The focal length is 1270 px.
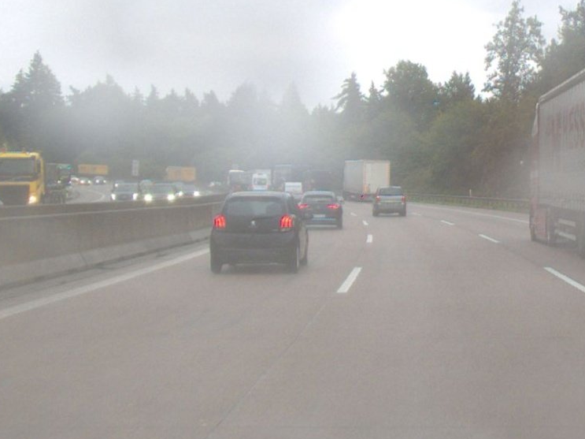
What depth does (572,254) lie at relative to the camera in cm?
2199

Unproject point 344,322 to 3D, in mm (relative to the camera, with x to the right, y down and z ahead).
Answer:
(604, 1147, 14962)

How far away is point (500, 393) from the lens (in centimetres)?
972

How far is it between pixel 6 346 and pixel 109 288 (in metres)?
7.13

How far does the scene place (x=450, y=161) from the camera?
22.3 m

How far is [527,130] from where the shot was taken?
870 inches

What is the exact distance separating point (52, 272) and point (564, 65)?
9.44m

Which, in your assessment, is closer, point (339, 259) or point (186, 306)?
point (186, 306)

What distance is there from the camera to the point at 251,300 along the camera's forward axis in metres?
18.0

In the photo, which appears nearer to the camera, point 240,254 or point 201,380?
point 201,380

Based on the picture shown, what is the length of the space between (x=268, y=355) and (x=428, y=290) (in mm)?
7433

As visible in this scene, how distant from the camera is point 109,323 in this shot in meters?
15.4

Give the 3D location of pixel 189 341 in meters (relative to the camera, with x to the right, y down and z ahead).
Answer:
(-1.04, 1.18, 13.32)

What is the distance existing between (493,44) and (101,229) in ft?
29.6

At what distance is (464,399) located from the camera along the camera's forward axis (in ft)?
30.8

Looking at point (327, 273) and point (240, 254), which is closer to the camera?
point (240, 254)

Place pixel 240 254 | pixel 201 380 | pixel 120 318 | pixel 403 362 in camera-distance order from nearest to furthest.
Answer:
1. pixel 201 380
2. pixel 403 362
3. pixel 120 318
4. pixel 240 254

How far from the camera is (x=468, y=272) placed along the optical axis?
22159mm

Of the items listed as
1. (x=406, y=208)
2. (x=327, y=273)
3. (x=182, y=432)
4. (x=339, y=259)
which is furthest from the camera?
(x=406, y=208)

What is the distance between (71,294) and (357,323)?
6.02 metres

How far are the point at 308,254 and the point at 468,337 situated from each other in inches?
343

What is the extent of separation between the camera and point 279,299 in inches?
709

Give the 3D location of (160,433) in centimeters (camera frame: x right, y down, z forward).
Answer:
(-83, 130, 839)
